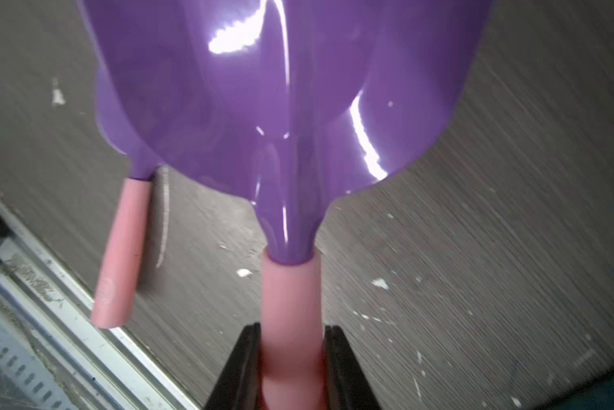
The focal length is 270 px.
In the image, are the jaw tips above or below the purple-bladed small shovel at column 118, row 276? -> Below.
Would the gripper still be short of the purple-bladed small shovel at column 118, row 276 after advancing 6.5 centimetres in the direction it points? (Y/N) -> Y.
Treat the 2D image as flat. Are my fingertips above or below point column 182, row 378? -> Above.
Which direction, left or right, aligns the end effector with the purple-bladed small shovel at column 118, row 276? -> left
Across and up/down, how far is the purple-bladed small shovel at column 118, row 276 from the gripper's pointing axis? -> Left by 13.0 centimetres / down by 5.3 centimetres.
